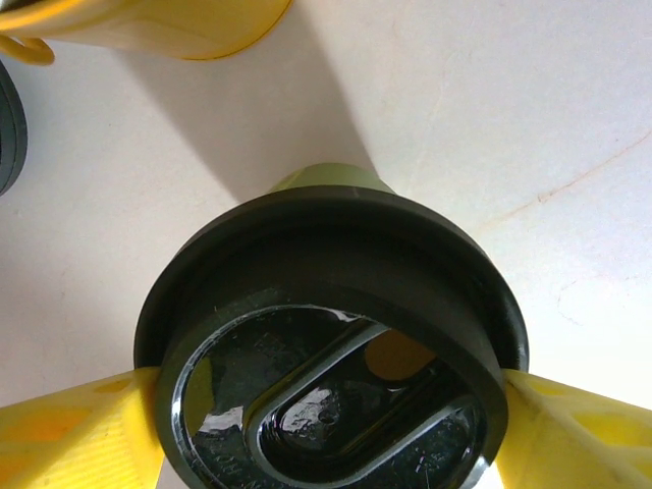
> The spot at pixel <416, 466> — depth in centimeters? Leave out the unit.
8.8
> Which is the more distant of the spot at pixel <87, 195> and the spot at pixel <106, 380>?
spot at pixel <87, 195>
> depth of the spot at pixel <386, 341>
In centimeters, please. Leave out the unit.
8.0
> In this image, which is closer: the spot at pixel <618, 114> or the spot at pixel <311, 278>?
spot at pixel <311, 278>
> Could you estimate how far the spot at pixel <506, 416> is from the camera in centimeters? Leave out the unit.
7.7
